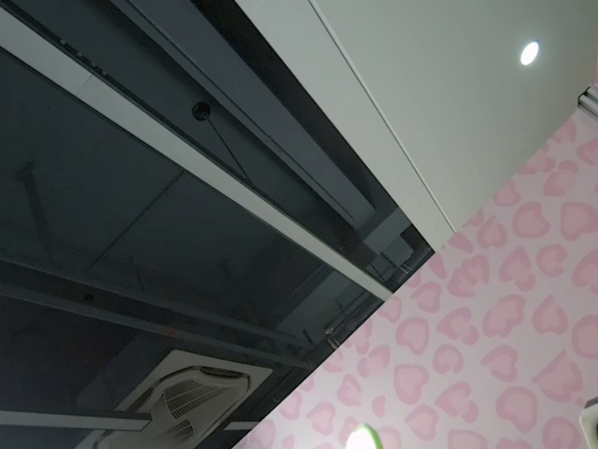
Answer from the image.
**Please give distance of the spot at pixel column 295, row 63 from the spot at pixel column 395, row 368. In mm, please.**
The distance is about 1284 mm.

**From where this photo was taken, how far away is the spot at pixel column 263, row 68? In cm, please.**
It's roughly 233.0 cm from the lens.

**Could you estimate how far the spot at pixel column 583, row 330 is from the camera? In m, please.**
It's 0.699 m away.

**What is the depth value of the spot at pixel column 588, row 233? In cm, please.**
Roughly 74.5 cm.

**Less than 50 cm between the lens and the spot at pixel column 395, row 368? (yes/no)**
no

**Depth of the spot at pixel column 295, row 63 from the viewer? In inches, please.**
That's 71.9 in.

